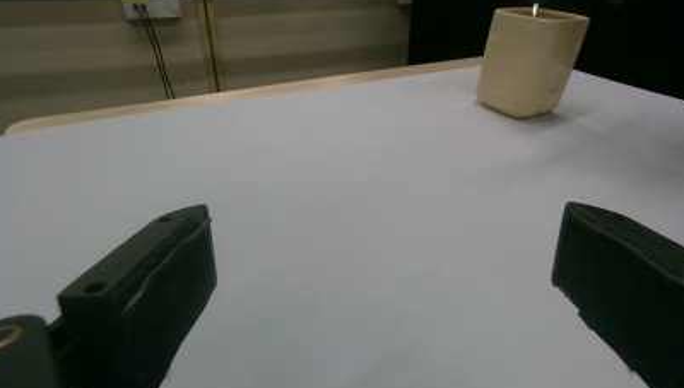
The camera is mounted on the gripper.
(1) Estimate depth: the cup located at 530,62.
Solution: 39.6 cm
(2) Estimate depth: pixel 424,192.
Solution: 30.1 cm
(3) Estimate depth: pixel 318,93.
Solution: 48.3 cm
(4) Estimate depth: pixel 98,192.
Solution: 28.6 cm
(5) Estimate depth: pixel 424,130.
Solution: 39.8 cm
